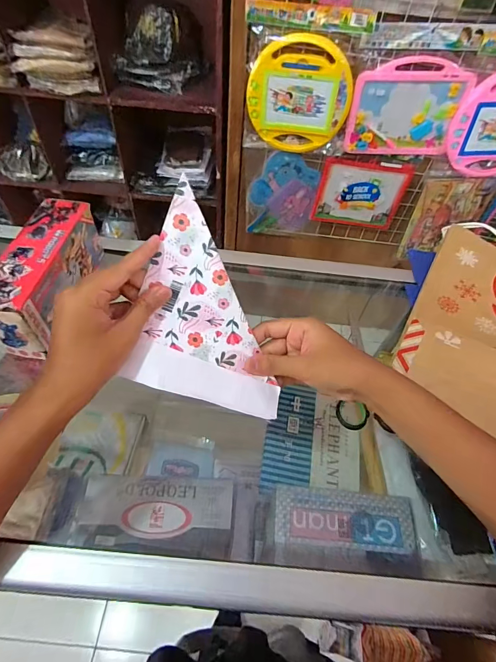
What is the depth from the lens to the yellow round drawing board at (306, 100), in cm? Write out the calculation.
Opposite edges: (299, 33), (299, 153)
Real size across the view ≈ 33.4 cm
Size in pixels = 153 − 33 = 120 px
Focal length ≈ 360 px
Distance from the camera = focal length × real size ÷ size in pixels = 360 × 33.4 ÷ 120 = 100.2 cm
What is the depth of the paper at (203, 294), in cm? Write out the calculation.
Opposite edges: (183, 174), (126, 379)
Real size across the view ≈ 18.1 cm
Size in pixels = √((183 − 126)² + (379 − 174)²) = 213 px
Distance from the camera = focal length × real size ÷ size in pixels = 360 × 18.1 ÷ 213 = 30.6 cm
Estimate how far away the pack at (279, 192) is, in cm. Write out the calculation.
Opposite edges: (283, 152), (283, 232)
Real size across the view ≈ 28.3 cm
Size in pixels = 232 − 152 = 80 px
Distance from the camera = focal length × real size ÷ size in pixels = 360 × 28.3 ÷ 80 = 127.3 cm
